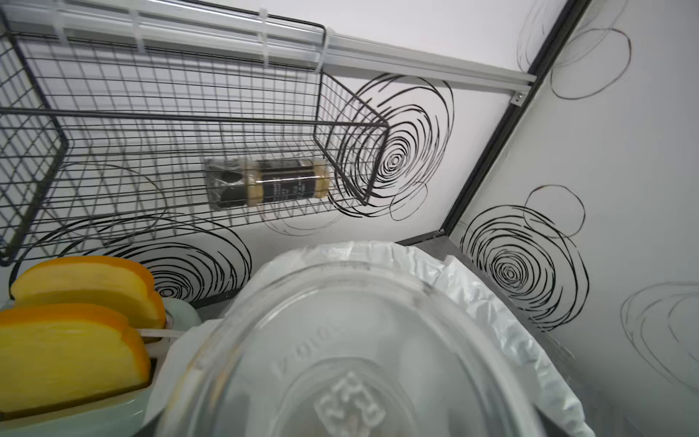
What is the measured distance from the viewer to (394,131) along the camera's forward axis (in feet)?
1.56

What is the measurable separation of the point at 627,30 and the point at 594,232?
13.75 inches

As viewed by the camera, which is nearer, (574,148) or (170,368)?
(170,368)

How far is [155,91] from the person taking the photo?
0.817 feet

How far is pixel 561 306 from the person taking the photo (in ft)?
1.89

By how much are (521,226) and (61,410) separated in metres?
0.82

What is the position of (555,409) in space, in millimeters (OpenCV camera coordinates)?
(151, 127, 176)

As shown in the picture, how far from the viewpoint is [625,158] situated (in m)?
0.46

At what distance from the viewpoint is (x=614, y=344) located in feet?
1.66

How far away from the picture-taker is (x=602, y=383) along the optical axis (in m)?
0.53

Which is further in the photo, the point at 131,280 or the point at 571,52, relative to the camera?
the point at 571,52

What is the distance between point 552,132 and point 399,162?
13.80 inches

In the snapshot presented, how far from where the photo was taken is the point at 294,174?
224 millimetres

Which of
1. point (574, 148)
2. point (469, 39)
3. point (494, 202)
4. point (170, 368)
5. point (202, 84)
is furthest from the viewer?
point (494, 202)

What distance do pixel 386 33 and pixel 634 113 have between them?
18.72 inches

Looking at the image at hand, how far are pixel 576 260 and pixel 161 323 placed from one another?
761 millimetres

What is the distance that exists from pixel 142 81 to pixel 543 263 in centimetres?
80.3

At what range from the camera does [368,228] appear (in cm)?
62.5

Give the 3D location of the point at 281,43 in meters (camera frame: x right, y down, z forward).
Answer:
(-0.072, -0.185, 0.270)

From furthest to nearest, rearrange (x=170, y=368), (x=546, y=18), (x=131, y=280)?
(x=546, y=18) → (x=131, y=280) → (x=170, y=368)

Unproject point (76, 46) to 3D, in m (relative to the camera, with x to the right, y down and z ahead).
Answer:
(-0.226, -0.137, 0.203)

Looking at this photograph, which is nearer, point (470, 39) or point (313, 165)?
point (313, 165)

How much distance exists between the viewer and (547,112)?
0.55 meters
